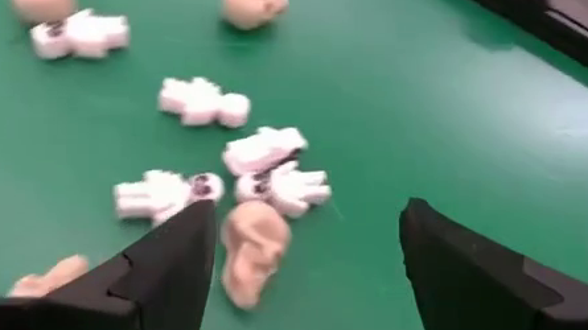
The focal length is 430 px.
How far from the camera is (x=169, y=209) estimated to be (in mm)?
158

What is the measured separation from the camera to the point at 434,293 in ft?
0.296

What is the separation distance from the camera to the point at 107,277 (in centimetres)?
6.4

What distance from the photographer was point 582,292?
66 millimetres

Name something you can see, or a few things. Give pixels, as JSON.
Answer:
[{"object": "cream skull", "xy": [253, 251]}]

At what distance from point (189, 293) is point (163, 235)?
12mm

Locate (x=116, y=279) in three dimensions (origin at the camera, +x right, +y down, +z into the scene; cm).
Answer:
(-2.7, 1.7, 6.4)

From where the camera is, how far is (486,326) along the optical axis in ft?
0.242

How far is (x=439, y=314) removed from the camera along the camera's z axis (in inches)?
3.48

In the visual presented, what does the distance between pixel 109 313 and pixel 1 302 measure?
0.060ft

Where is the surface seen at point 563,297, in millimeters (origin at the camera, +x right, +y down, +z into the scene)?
(38, 19, 63)

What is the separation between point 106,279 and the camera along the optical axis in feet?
0.209

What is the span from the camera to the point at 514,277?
0.069 m
